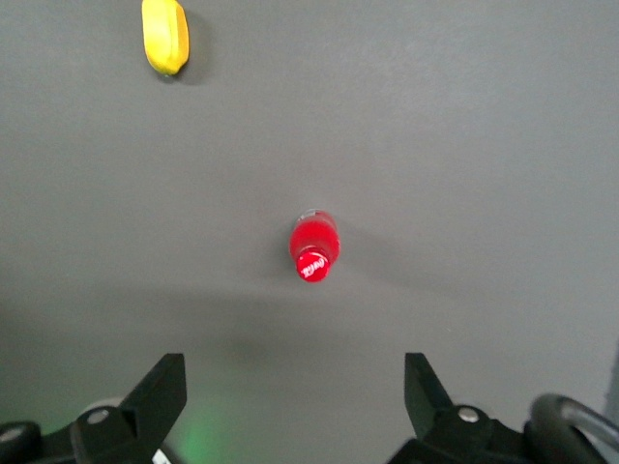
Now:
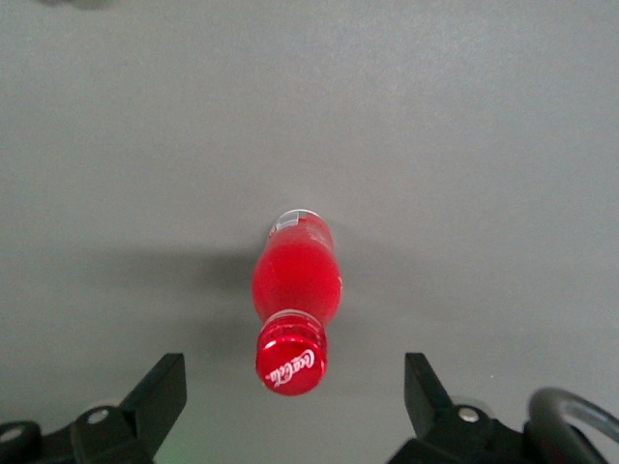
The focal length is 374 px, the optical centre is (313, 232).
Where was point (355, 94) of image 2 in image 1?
[348, 139]
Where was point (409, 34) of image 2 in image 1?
[382, 103]
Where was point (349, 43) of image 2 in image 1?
[345, 109]
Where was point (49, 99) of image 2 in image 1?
[162, 142]
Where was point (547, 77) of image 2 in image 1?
[471, 129]
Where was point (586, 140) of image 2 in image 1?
[500, 169]
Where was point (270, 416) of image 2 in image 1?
[290, 355]
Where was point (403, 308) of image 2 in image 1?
[382, 280]
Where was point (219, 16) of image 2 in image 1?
[266, 94]
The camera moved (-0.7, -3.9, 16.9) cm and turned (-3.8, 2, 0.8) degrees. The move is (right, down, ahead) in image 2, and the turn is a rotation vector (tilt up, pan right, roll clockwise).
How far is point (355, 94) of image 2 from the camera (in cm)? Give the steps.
Same point in image 1: (348, 139)
Lens distortion: small
Corrected for the turn = (348, 139) rotated by (3.8, -2, -0.8) degrees = (334, 112)
Disparity in x = 334 - 355 = -21 px
Pixels from centre = 334 - 313 = 21 px
Depth = (focal length · move right - pixels from centre · move ahead) / disparity = (374 · (-0.7) - 21 · 16.9) / (-21) = (-261.8 - 354.9) / (-21) = -616.7 / (-21) = 29.4 cm
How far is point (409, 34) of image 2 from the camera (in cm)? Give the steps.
Same point in image 1: (382, 103)
Lens distortion: small
Corrected for the turn = (382, 103) rotated by (3.8, -2, -0.8) degrees = (368, 75)
Disparity in x = 368 - 409 = -41 px
Pixels from centre = 368 - 313 = 55 px
Depth = (focal length · move right - pixels from centre · move ahead) / disparity = (374 · (-0.7) - 55 · 16.9) / (-41) = (-261.8 - 929.5) / (-41) = -1191.3 / (-41) = 29.1 cm
